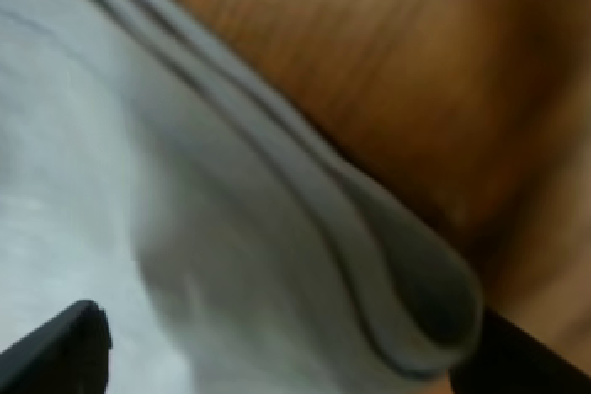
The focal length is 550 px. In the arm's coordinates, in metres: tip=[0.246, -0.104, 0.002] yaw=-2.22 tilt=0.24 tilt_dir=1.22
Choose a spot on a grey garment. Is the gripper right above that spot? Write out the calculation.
Grey garment: pixel (26, 152)
Going straight down, the gripper lands at: (287, 297)
Gap right in the picture ≈ -0.054 m
Gap up in the picture ≈ 0.021 m
Picture right, in the arm's axes = (cos(yaw), sin(yaw)) = (cos(-2.22), sin(-2.22)) = (-0.605, -0.797)
Picture up, in the arm's axes = (-sin(yaw), cos(yaw)) = (0.797, -0.605)
Move = gap right × picture right + gap up × picture up = -0.054 × (-0.605, -0.797) + 0.021 × (0.797, -0.605) = (0.049, 0.030) m
Target = tip + move = (0.246, -0.104) + (0.049, 0.030) = (0.295, -0.074) m
Distance to move = √(0.049² + 0.030²) = 0.057 m
Lined up (within 0.02 m)? 0.057 ≥ 0.02, so no
